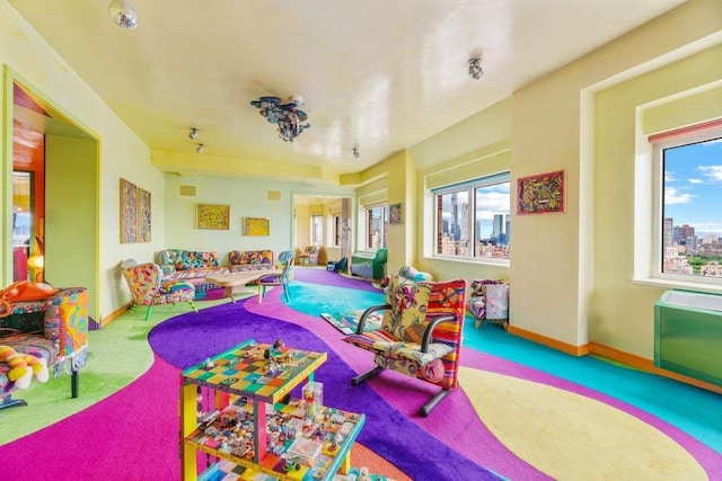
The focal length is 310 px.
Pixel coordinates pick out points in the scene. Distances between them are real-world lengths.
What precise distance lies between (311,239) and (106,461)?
441 inches

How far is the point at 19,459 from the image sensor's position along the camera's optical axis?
5.22 feet

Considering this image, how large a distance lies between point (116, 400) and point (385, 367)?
1900mm

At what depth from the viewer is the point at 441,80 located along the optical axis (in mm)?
3215

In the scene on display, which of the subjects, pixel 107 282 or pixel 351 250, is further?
pixel 351 250

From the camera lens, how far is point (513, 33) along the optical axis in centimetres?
246

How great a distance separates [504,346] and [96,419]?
11.2 ft

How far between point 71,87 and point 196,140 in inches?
92.3

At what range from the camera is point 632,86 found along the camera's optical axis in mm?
2750

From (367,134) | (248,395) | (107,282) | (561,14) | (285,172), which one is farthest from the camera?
(285,172)

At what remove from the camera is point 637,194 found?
2777mm

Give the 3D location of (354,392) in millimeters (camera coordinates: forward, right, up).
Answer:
(2273, -45, -1113)

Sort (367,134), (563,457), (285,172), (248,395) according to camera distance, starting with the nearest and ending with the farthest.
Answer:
(248,395) < (563,457) < (367,134) < (285,172)

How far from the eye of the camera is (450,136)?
4.79m

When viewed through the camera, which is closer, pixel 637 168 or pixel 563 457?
pixel 563 457

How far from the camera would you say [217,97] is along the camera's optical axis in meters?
3.64

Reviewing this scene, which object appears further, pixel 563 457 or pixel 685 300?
pixel 685 300

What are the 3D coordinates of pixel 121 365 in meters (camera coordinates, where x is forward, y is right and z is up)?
(2.71, -2.09, -1.09)

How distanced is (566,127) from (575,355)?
2201 mm

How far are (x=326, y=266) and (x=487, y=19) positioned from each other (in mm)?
9043

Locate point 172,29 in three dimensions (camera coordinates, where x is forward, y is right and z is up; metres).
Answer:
(2.41, -1.46, 1.63)

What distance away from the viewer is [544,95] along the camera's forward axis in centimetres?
321

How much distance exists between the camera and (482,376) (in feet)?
8.41
